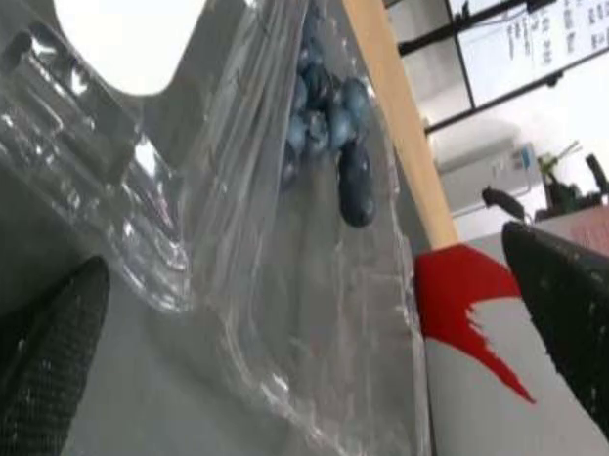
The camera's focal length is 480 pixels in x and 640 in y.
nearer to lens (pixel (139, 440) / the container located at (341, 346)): pixel (139, 440)
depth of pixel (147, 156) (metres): 0.145
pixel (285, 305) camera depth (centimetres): 21.2
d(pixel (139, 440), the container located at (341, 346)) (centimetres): 15.0
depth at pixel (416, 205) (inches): 22.9
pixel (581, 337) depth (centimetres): 9.7
